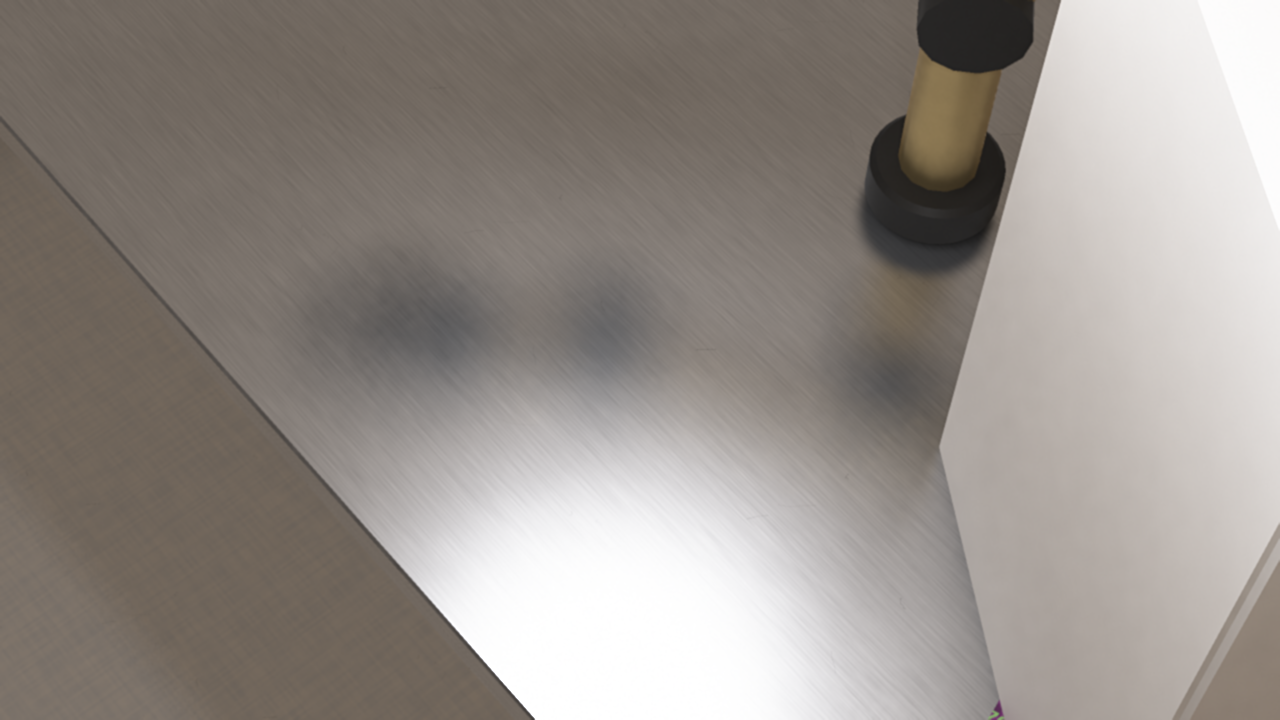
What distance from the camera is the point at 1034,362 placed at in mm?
1131

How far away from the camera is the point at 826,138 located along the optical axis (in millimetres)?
1482

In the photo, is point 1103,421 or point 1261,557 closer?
point 1261,557

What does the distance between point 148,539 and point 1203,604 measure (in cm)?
161.2

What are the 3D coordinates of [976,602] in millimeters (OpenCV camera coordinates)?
(192, 138, 1301)

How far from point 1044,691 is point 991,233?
1.216ft

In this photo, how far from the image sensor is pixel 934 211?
141.0cm

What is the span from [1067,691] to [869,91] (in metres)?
0.512

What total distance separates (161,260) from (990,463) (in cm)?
53.1

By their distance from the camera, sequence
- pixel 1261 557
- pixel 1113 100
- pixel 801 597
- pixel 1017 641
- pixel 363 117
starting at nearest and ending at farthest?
pixel 1261 557 → pixel 1113 100 → pixel 1017 641 → pixel 801 597 → pixel 363 117

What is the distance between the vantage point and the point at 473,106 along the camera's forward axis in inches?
58.57

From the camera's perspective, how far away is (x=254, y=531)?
2358 mm

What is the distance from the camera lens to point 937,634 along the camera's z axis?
1.289 m

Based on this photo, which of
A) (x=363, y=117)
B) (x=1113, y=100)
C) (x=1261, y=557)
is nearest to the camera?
(x=1261, y=557)

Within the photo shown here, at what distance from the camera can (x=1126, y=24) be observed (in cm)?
94.2

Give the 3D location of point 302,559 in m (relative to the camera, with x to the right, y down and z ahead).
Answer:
(-0.347, 0.205, 2.342)

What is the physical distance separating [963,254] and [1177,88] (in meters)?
0.548

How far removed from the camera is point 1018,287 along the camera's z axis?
1.147 meters

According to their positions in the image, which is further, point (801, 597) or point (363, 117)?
point (363, 117)

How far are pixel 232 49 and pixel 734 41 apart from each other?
1.093ft

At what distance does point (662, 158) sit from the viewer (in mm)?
1469

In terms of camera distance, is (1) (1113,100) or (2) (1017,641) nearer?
(1) (1113,100)

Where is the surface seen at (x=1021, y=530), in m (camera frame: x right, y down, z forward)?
(0.199, 0.089, 1.186)
